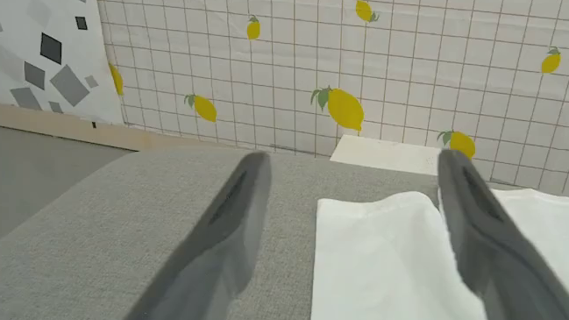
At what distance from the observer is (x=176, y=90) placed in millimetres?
1079

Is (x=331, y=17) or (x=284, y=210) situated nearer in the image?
(x=284, y=210)

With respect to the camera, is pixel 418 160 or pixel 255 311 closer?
pixel 255 311

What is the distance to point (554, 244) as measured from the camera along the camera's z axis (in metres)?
0.306

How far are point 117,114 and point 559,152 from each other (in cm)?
106.3

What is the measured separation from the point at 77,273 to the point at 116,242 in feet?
0.114

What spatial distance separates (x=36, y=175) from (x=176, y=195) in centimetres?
91.9

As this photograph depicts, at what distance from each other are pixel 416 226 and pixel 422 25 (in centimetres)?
59.7

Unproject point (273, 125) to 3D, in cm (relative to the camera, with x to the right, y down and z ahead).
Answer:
(-2.5, -8.3, 103.4)

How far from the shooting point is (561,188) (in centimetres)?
85.1

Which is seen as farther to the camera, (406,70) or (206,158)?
(406,70)

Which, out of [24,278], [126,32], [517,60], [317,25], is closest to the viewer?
[24,278]

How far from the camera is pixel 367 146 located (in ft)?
3.060

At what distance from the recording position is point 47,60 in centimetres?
116.9

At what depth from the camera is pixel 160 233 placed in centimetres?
34.7

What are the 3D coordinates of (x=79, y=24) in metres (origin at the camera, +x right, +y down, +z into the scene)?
(-0.491, -0.327, 1.077)

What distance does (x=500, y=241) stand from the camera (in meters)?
0.099

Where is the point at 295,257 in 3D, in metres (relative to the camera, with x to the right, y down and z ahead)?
(0.008, 0.068, 0.312)

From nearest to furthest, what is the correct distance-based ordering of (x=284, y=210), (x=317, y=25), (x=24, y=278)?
(x=24, y=278) < (x=284, y=210) < (x=317, y=25)

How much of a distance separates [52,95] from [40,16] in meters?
0.217

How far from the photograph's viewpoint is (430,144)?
3.012ft

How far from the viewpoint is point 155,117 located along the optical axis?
1.140 metres

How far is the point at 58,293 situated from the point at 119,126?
964 millimetres
